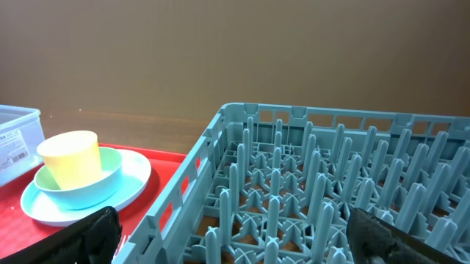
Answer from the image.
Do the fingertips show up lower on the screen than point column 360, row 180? Yes.
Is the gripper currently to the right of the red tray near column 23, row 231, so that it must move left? Yes
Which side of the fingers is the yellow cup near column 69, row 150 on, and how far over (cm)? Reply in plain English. The lateral shift required before the jaws line up with the yellow cup near column 69, row 150 is 22.8cm left.
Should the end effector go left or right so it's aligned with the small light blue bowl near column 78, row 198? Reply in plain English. The lateral correction needed for the small light blue bowl near column 78, row 198 is to the left.
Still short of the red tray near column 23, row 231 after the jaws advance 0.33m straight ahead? No
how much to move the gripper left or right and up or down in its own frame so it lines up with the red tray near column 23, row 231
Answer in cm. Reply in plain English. To center the red tray near column 23, row 231 on the tool axis, the gripper moves 27.8cm left and 18.0cm down.
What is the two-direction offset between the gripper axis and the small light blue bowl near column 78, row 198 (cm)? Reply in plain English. The alignment correction needed for the small light blue bowl near column 78, row 198 in gripper coordinates is 20.9cm left and 14.4cm down.
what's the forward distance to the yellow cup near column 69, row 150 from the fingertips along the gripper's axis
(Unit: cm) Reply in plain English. The forward distance from the fingertips along the gripper's axis to the yellow cup near column 69, row 150 is 21.3cm.
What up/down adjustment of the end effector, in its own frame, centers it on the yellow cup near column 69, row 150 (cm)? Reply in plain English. The gripper's vertical error to the yellow cup near column 69, row 150, expressed in its own frame, is 8.9cm down.
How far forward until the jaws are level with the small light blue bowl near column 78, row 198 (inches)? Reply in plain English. Depth-wise, along the approach, the small light blue bowl near column 78, row 198 lies in front of the fingers by 7.0in.
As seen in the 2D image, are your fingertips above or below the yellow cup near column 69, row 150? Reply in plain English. The fingertips appear below the yellow cup near column 69, row 150 in the 2D image.
